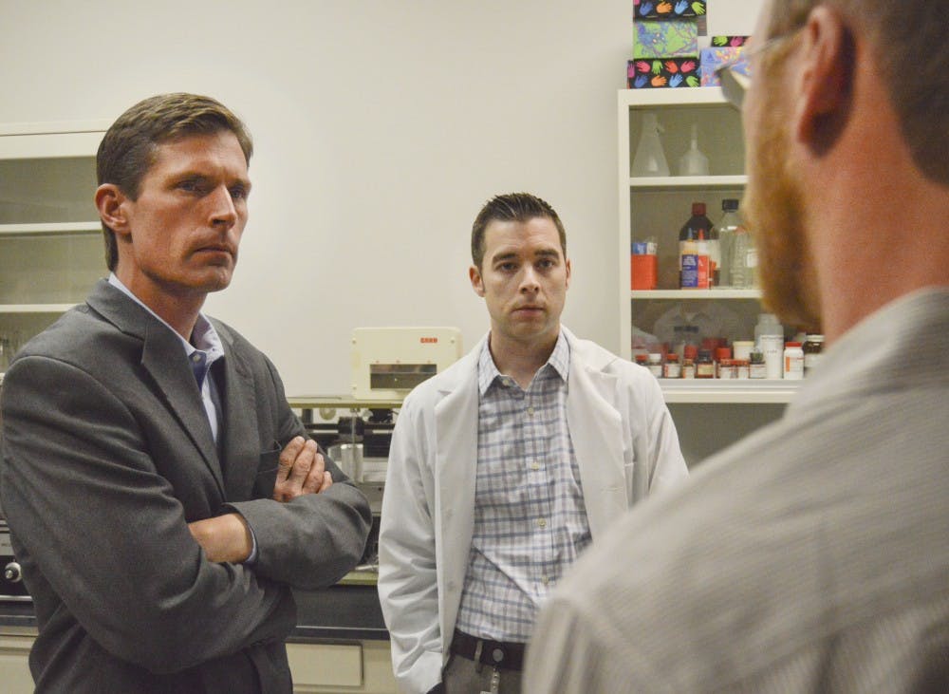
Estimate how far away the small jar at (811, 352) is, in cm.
265.0
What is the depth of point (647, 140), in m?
2.730
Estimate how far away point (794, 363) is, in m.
2.641
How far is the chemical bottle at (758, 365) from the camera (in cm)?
266.2
